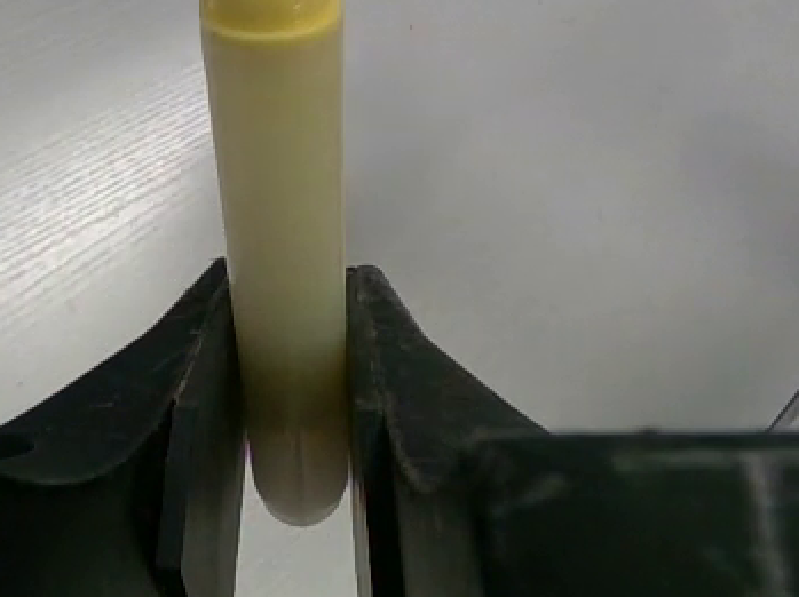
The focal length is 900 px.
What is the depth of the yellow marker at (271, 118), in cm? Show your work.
True size ≈ 1.4 cm
Edge pixels: (210, 120), (341, 117)
Size in the image = √((341 - 210)² + (120 - 117)²) = 131 px
Distance from the camera = focal length × true size / size in the image = 900 × 1.4 / 131 = 9.6 cm
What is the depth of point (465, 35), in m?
0.507
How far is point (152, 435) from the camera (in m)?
0.077
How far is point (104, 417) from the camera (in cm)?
8.3
